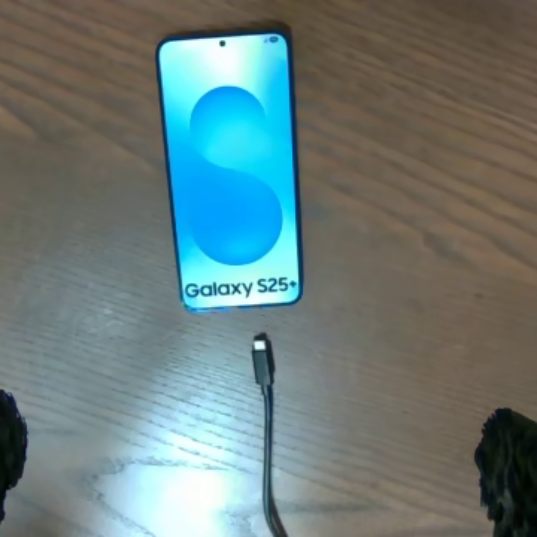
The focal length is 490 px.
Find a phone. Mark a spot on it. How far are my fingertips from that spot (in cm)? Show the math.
Where the fingertips would meet: pixel (246, 440), depth ≈ 9.5 cm
Phone: pixel (225, 72), depth ≈ 26.6 cm
Forward = object depth - fingertip depth = 26.6 - 9.5 = 17.1 cm
Right of the fingertips ≈ -1.3 cm
Down from the fingertips ≈ -14.2 cm
Distance = sqrt(forward^2 + right^2 + down^2) = sqrt(17.1^2 + (-1.3)^2 + (-14.2)^2) = 22.3 cm
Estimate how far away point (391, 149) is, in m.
0.29
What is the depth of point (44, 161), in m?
0.28
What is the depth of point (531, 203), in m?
0.30
